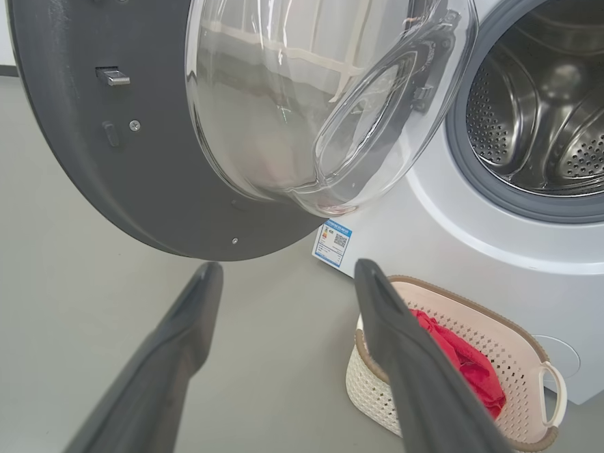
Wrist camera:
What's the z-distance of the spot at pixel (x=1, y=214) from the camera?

Around 25.8 inches.

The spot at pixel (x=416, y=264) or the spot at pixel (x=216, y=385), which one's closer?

Looks like the spot at pixel (x=216, y=385).

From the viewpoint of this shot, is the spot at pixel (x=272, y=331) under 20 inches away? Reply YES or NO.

NO

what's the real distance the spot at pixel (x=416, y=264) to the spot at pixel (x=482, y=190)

Around 8.1 inches, point to point.

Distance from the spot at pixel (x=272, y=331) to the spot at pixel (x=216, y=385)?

5.7 inches

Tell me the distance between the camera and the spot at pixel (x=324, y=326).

I'd say 26.1 inches.

